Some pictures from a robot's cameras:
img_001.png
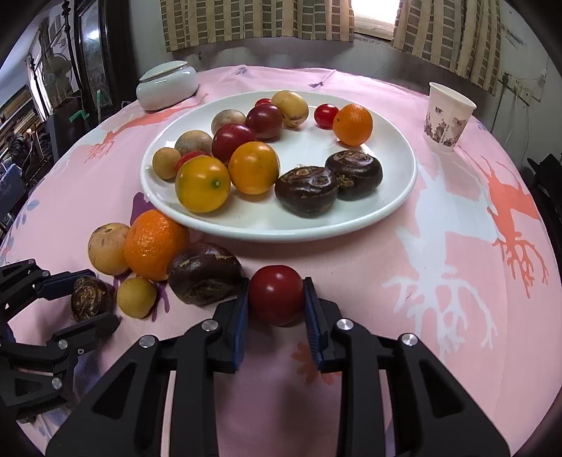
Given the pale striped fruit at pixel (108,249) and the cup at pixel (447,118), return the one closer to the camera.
the pale striped fruit
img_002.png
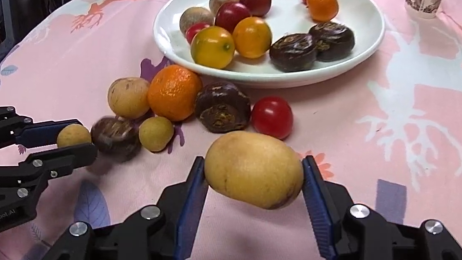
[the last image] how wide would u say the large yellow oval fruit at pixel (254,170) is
3.0 cm
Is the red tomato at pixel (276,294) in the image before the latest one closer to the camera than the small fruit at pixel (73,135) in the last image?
yep
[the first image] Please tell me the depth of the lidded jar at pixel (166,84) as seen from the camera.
30.5 cm
